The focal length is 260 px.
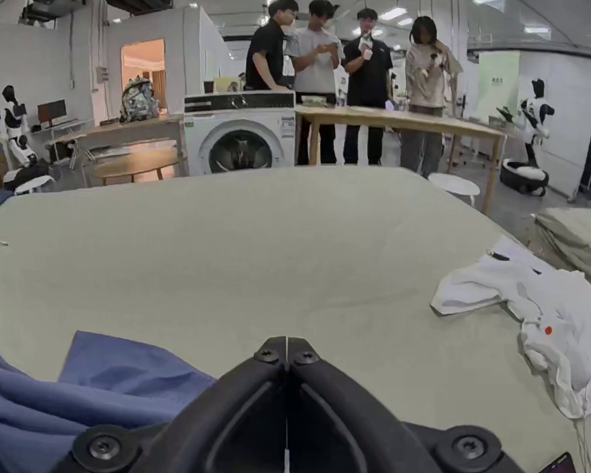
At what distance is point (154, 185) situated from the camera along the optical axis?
0.77 meters

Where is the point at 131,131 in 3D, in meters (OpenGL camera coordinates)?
(-0.930, 0.588, -1.231)

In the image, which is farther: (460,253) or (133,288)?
(460,253)

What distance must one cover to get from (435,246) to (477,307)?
0.17 meters

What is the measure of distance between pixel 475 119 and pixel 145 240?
206.64 inches

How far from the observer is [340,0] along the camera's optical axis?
6144 mm

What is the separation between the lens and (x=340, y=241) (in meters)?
0.49

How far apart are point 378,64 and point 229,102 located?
161.3 centimetres

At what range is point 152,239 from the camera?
1.593ft

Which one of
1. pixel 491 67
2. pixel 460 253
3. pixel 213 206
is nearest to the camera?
pixel 460 253

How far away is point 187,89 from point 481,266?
6.41 m

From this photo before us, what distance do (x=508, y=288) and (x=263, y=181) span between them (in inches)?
26.73

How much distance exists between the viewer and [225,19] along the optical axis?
5.97 metres

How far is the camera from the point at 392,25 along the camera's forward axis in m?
5.55

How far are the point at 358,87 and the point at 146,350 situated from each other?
2.50 meters

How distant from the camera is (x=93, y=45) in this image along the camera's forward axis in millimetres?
3503

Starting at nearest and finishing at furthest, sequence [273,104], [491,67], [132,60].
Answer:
[273,104]
[491,67]
[132,60]

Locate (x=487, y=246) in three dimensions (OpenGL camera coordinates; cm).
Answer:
(41.8, -2.6, -47.8)

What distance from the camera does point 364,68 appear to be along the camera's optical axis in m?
2.00

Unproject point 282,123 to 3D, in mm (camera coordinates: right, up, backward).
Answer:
(-62, 585, -1278)

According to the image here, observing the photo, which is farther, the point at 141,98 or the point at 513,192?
the point at 513,192

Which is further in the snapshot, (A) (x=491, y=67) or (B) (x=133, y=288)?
(A) (x=491, y=67)

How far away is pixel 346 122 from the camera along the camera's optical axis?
4.347 feet
